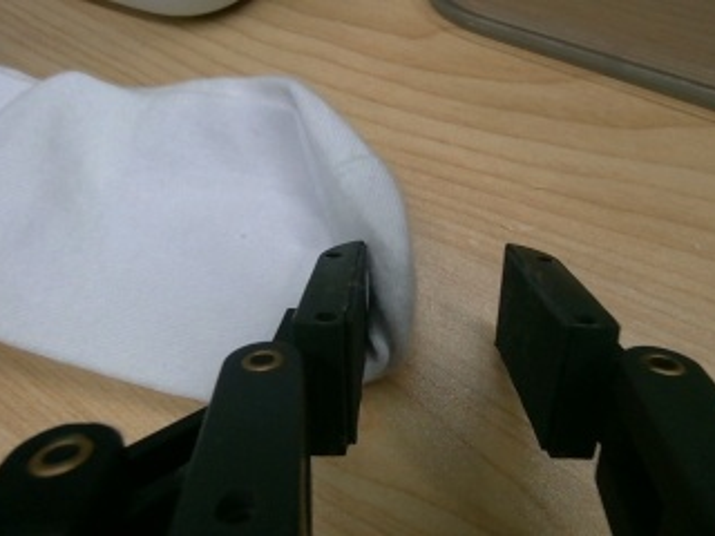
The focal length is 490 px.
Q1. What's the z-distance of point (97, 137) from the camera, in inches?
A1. About 5.9 inches.

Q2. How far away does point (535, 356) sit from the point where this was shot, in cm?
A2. About 7.8 centimeters.

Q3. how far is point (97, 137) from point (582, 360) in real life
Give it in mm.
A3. About 147 millimeters.

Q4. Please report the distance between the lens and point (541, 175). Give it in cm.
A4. About 13.5 centimeters.

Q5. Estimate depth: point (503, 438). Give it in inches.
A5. About 4.0 inches.

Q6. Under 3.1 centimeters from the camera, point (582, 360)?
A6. Nope.

